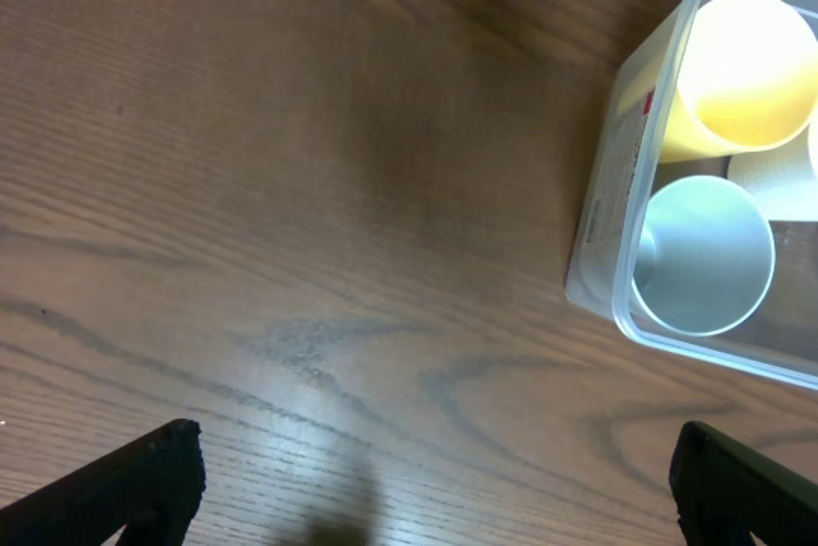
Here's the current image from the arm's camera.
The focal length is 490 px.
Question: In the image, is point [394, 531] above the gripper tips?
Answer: No.

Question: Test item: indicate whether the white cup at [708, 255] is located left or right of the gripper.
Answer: Right, that's it.

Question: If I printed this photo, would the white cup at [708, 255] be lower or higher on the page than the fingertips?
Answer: The white cup at [708, 255] is higher in the photo.

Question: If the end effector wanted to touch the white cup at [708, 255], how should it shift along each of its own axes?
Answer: The hand-frame displacement from the fingertips to the white cup at [708, 255] is 154 mm to the right, 38 mm down and 178 mm forward.

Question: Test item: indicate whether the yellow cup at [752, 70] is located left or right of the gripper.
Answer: Right, that's it.

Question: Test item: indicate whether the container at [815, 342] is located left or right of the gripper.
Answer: Right, that's it.

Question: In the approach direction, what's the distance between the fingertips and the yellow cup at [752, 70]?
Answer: About 205 mm along the axis.

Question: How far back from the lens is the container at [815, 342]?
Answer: That's 335 mm.

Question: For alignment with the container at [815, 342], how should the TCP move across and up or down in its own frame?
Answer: Move 265 mm to the right and 117 mm down.

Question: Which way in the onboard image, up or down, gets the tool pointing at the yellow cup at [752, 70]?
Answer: Move up in the image.

